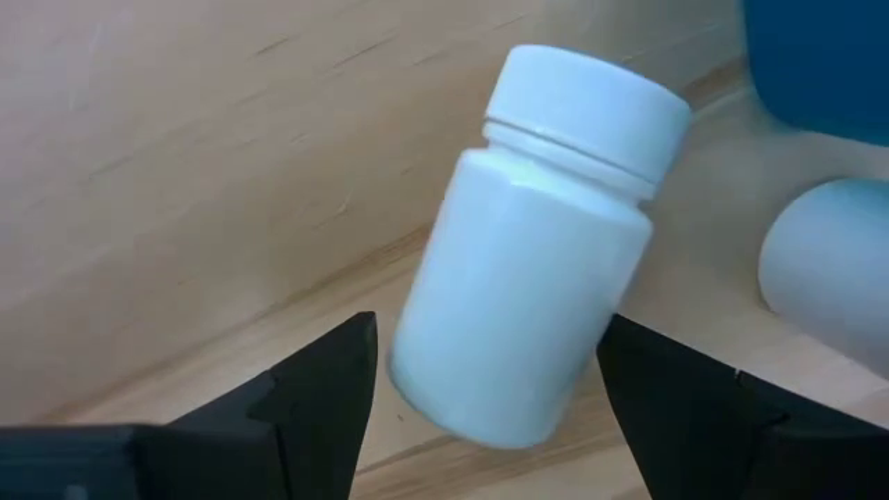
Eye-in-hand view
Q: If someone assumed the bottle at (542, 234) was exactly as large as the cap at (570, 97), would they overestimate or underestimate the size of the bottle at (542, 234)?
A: Underestimate
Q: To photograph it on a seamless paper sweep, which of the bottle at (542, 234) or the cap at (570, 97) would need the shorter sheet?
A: The cap
